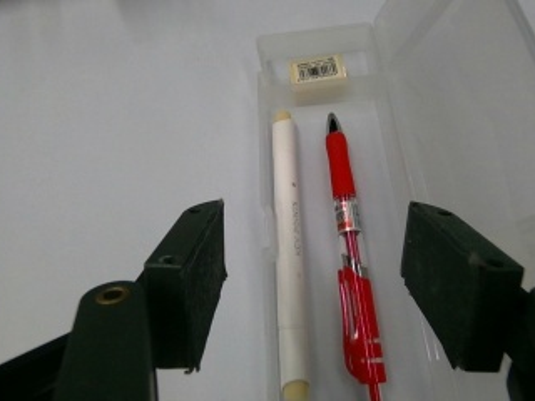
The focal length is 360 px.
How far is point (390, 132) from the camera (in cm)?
20.9
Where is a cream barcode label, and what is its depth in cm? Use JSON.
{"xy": [310, 71], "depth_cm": 21.8}
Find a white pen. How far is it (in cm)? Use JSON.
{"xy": [288, 209], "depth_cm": 18.9}
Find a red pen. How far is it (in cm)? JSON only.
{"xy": [361, 346], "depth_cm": 15.5}
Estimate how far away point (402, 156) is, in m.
0.201
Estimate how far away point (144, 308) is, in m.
0.063
